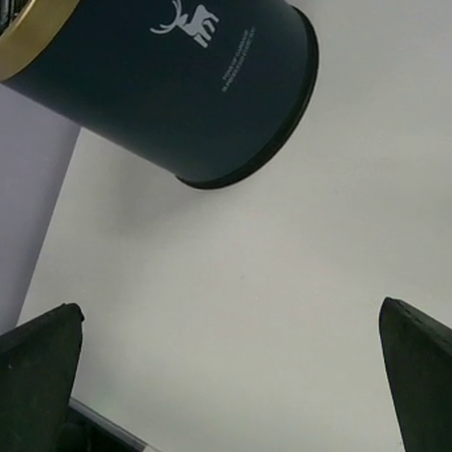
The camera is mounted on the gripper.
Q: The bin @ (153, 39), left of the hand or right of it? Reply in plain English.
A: The lateral correction needed for the bin is to the left.
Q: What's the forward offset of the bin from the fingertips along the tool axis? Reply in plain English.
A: Along the gripper's pointing direction, the bin lies ahead of the fingertips by 0.31 meters.
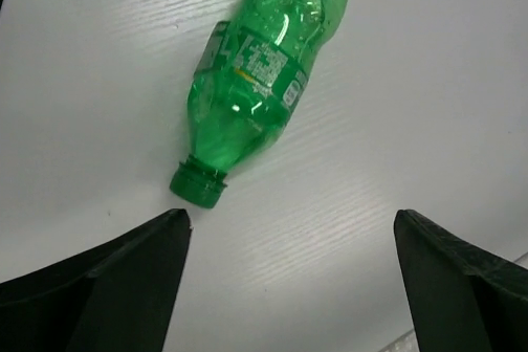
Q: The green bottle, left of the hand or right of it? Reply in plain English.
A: The lateral correction needed for the green bottle is to the left.
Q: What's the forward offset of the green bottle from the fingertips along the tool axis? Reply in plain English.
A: Along the gripper's pointing direction, the green bottle lies ahead of the fingertips by 0.10 meters.
